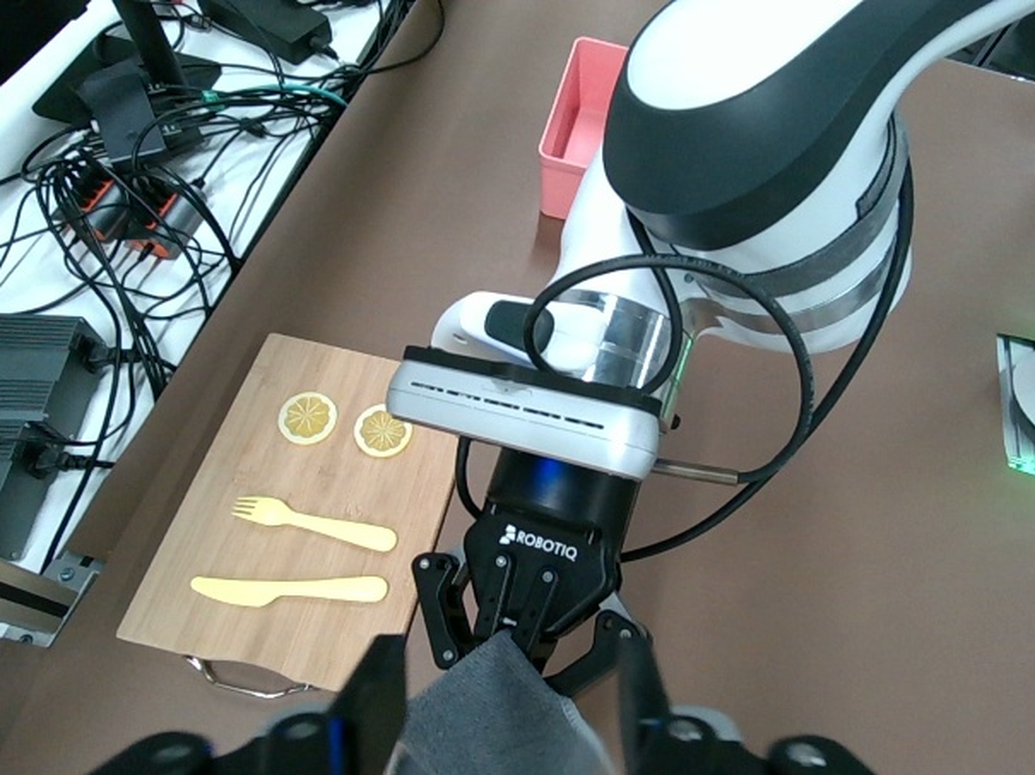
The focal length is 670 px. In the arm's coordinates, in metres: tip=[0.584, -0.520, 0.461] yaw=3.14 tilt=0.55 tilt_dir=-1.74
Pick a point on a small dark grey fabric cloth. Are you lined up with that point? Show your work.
Small dark grey fabric cloth: pixel (496, 745)
Going straight down, the gripper lands at: (501, 698)
Offset right in the image ≈ -0.001 m
Offset up in the image ≈ -0.018 m
Image right, in the arm's axes = (cos(yaw), sin(yaw)) = (cos(3.14), sin(3.14)) = (-1.000, 0.002)
Image up, in the arm's axes = (-sin(yaw), cos(yaw)) = (-0.002, -1.000)
Move = offset right * image right + offset up * image up = -0.001 * (-1.000, 0.002) + (-0.018) * (-0.002, -1.000) = (0.001, 0.018) m
Target = tip + move = (0.584, -0.520) + (0.001, 0.018) = (0.585, -0.502) m
Length of the move = sqrt(0.001^2 + 0.018^2) = 0.018 m
Lined up (within 0.02 m)? 0.018 < 0.02, so yes
